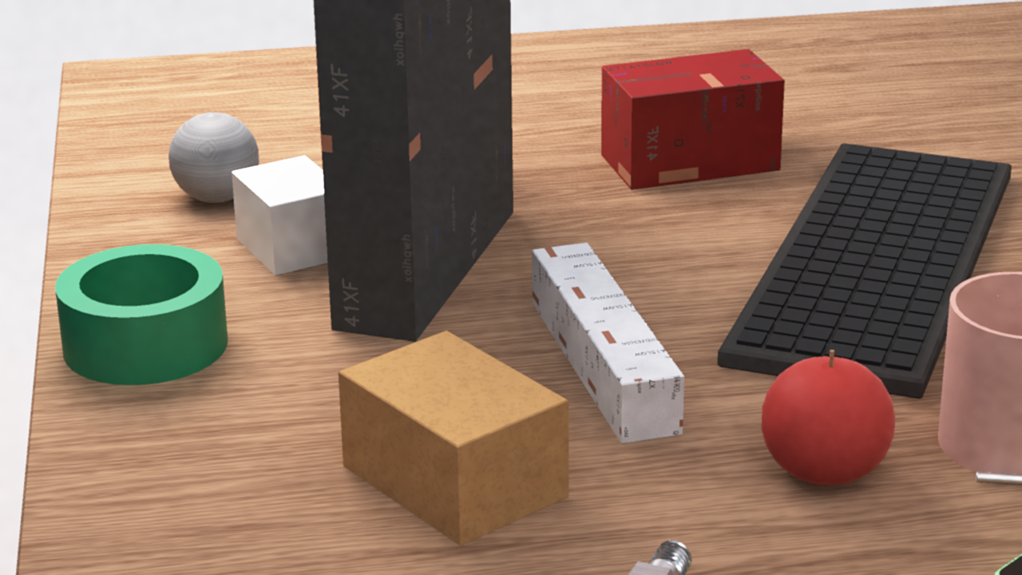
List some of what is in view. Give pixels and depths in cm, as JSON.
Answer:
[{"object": "box", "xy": [454, 436], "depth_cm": 116.9}, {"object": "keyboard", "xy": [871, 266], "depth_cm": 145.9}]

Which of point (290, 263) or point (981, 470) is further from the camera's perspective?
point (290, 263)

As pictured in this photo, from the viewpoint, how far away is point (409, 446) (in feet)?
3.936

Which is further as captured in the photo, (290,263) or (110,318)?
(290,263)

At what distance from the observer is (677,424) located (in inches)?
50.77

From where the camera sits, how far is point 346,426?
49.16 inches

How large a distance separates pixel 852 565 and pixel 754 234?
16.70 inches

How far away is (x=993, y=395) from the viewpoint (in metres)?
1.225

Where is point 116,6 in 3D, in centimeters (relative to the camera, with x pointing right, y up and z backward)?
(-73.4, 52.3, -402.5)

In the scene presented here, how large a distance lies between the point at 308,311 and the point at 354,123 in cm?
15.8

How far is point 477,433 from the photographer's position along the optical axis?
1172 mm

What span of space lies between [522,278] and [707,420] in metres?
0.227

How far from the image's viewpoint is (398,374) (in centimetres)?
123.2

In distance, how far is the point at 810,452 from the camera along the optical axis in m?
1.207

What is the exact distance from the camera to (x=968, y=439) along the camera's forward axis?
1.247 metres

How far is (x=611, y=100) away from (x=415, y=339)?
0.321m

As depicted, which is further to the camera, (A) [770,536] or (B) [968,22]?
(B) [968,22]

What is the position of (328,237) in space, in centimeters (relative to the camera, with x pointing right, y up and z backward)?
(-11.7, 3.2, -139.0)
